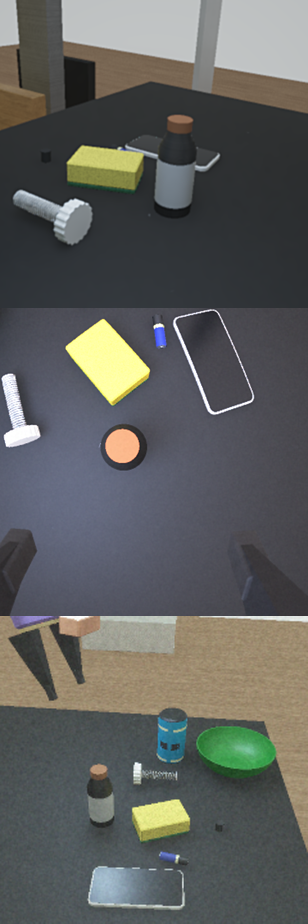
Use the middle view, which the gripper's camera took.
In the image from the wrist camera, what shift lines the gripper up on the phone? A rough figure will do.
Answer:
9 cm to the right and 6 cm up.
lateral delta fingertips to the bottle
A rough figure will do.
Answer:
2 cm to the left.
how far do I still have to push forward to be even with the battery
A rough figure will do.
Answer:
32 cm.
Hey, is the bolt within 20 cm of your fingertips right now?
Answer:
No.
